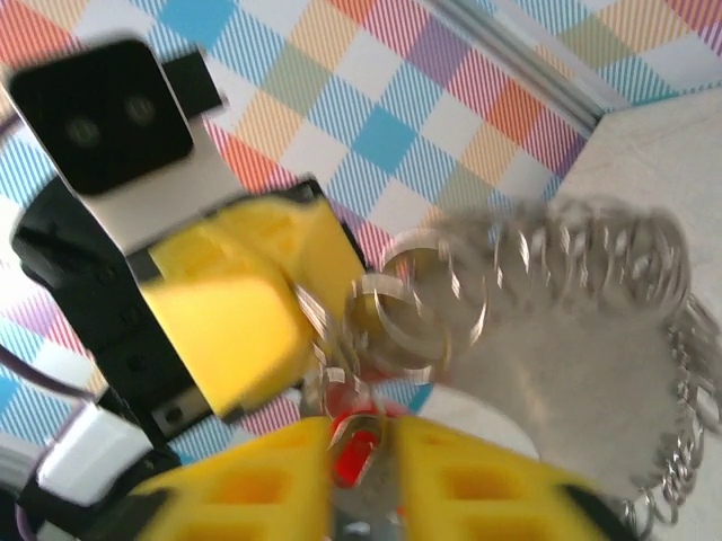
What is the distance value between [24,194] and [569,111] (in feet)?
3.01

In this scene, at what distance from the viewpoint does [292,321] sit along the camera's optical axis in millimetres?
87

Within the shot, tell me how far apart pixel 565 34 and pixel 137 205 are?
2.404 ft

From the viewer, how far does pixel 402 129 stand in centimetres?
75.9

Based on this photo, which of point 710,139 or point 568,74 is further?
point 568,74

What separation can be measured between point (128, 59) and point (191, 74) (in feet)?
0.07

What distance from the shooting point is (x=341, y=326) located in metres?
0.09

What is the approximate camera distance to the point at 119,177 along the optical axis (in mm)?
142

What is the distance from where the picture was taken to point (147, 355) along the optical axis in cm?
14.7

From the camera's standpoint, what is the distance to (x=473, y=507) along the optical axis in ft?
0.19

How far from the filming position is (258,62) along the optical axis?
70.1cm

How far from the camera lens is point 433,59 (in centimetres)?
74.9

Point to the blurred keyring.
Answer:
[357,449]

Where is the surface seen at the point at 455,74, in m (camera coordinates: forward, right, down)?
(0.760, 0.171, -0.340)

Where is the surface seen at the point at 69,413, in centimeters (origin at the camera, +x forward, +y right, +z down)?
(73.9, -48.2, 23.8)

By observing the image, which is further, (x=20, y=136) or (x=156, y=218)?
(x=20, y=136)

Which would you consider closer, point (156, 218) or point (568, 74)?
point (156, 218)

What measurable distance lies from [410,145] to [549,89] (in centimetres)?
26.9
